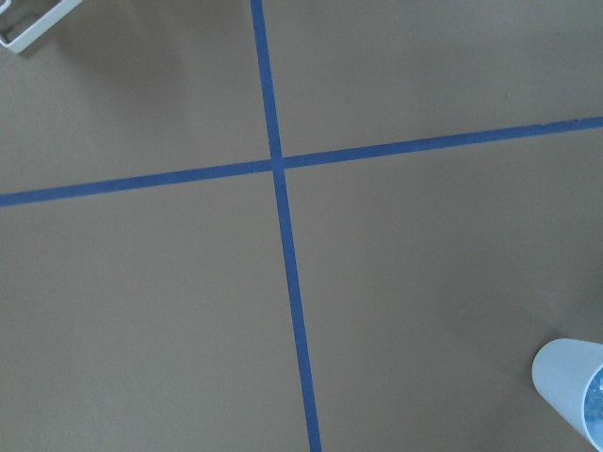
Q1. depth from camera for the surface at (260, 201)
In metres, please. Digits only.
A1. 0.373

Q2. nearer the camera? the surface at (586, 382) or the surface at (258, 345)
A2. surface at (586, 382)

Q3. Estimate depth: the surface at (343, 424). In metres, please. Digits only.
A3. 0.380

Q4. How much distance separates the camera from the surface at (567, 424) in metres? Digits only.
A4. 0.387

